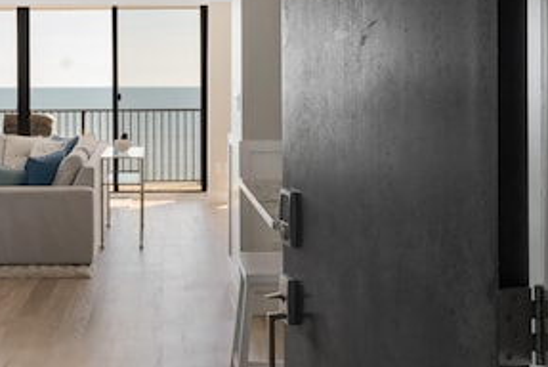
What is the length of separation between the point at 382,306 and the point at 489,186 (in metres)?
0.40

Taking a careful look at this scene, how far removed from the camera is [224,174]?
445 inches

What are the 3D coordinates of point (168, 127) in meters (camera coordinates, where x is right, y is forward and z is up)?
(-1.39, 11.40, 0.75)

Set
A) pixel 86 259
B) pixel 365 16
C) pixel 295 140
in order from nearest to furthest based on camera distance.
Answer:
pixel 365 16 < pixel 295 140 < pixel 86 259

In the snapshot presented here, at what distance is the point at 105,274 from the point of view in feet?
20.9

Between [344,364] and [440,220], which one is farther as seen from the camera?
[344,364]

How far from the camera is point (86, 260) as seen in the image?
6256 millimetres

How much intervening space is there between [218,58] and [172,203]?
1995 millimetres

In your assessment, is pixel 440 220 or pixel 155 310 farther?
pixel 155 310

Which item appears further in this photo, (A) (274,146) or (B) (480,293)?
(A) (274,146)

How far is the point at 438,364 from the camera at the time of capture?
1.44 meters

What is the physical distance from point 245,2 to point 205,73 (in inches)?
211

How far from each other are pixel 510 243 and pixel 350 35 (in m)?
0.58

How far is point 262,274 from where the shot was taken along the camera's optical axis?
3357 mm

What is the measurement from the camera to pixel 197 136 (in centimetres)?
1140

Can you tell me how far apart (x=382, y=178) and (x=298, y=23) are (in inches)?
21.9

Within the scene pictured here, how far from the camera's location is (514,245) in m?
1.29

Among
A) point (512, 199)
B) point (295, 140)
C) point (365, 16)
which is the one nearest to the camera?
point (512, 199)

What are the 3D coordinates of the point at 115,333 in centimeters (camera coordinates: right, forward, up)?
(-87, 475, -82)

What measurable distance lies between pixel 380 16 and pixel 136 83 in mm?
9899

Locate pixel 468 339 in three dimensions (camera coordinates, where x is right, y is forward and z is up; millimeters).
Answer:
(286, 1354, -230)

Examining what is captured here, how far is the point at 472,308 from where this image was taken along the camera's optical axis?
1343mm

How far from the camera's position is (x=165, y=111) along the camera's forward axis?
11.3 meters
